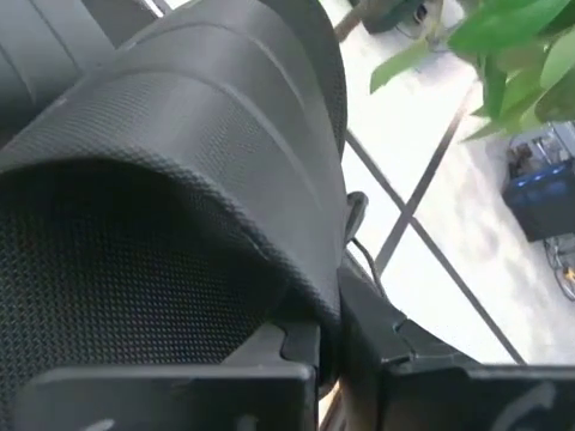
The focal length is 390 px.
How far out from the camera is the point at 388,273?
6.098 feet

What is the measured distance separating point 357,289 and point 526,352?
9.527ft

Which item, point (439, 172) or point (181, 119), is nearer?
point (181, 119)

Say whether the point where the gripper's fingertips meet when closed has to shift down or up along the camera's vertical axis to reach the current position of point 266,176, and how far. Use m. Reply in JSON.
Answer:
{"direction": "up", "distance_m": 0.028}

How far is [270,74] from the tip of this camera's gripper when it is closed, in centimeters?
6.2

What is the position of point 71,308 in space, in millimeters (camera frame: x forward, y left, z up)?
(112, 63, -27)

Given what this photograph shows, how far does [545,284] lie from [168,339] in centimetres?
348.6

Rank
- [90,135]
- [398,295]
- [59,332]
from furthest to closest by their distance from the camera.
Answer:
[398,295] → [59,332] → [90,135]

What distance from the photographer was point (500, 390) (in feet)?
0.116

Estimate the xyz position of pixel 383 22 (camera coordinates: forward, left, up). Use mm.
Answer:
(2547, -632, 1266)

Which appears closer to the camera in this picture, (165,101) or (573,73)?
(165,101)

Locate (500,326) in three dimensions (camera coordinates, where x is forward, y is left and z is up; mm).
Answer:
(2336, -1286, -670)

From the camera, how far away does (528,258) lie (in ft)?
9.512

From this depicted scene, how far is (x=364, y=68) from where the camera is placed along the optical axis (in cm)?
235.0

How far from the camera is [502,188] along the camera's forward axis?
3.026 meters

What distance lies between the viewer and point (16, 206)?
97 millimetres

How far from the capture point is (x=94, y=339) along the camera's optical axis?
11.4 cm

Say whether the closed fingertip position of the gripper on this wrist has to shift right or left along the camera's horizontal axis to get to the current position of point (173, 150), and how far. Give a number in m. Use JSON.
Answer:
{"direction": "left", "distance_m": 0.032}

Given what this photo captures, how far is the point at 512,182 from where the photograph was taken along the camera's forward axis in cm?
306.6

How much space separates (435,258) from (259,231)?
224.4cm

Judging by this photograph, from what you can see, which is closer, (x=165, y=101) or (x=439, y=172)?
(x=165, y=101)

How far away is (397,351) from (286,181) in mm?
47

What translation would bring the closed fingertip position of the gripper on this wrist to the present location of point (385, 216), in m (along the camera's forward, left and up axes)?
(1.879, -0.488, 0.016)

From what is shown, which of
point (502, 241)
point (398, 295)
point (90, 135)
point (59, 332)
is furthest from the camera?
point (502, 241)

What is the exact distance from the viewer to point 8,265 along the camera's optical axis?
0.100m

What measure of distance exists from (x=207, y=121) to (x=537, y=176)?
3.381m

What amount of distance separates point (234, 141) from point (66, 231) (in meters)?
0.060
